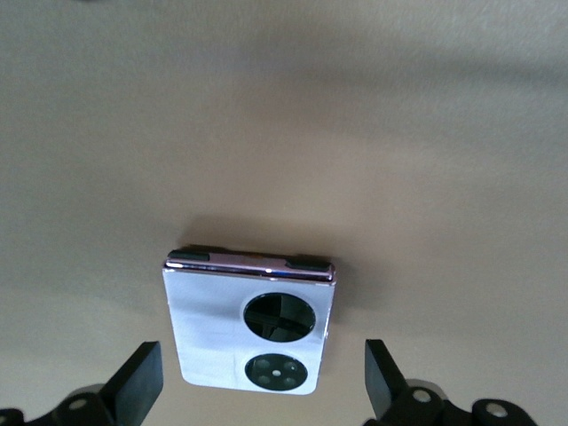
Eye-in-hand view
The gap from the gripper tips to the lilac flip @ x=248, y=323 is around 17 mm.
